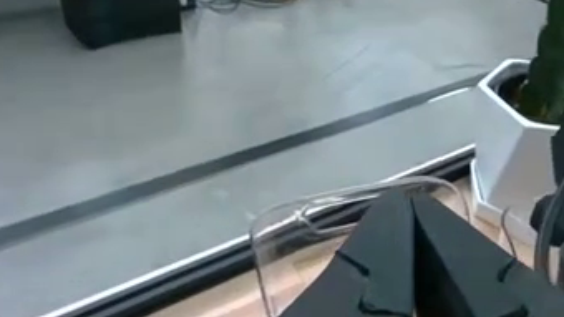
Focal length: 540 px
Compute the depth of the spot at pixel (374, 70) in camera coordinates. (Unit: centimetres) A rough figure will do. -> 253 cm
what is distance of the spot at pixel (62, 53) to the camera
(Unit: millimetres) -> 2642 mm
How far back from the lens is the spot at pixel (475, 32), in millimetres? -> 2866 mm
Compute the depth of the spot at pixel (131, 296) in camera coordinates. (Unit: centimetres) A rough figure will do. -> 46 cm
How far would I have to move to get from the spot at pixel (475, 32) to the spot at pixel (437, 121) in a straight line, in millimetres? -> 990 mm
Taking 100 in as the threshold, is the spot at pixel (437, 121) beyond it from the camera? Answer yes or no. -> no
